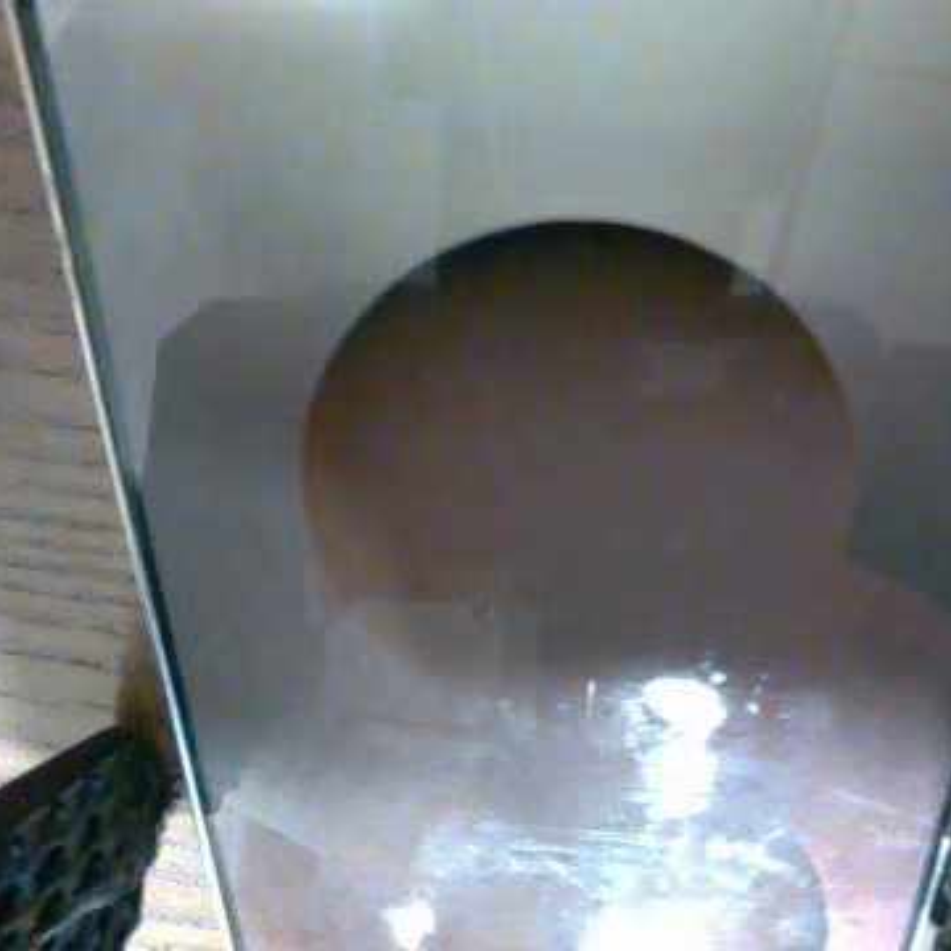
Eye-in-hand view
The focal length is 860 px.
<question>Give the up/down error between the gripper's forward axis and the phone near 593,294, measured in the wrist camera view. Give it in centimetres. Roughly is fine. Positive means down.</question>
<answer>-5</answer>
